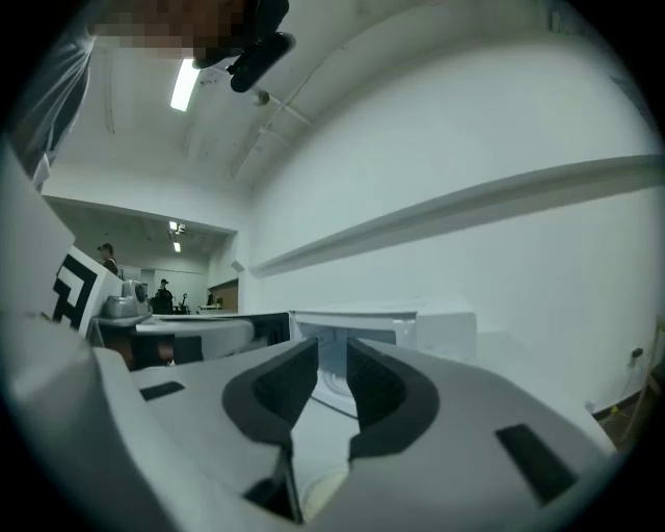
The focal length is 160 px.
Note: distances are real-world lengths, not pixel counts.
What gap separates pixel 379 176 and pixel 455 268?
0.67m

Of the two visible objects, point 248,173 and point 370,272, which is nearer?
point 370,272

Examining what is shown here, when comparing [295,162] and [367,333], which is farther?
[295,162]

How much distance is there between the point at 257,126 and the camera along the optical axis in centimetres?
142.1

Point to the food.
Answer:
[317, 494]

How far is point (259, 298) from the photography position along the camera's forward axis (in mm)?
2051

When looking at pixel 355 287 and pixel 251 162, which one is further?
pixel 251 162

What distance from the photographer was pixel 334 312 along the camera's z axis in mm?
304

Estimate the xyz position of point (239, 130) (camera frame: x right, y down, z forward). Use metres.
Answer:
(-1.204, -1.708, 1.478)

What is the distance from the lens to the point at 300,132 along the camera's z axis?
1534 mm

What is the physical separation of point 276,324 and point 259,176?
2.61 m

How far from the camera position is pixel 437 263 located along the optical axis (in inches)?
28.54

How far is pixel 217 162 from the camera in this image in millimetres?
1891

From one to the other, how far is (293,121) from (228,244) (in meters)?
2.93

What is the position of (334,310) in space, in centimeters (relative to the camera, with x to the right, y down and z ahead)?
(0.2, 9.7, 31.4)

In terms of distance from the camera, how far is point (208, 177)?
1.83 meters

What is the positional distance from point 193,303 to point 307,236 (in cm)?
581.0

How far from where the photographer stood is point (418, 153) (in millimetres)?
703
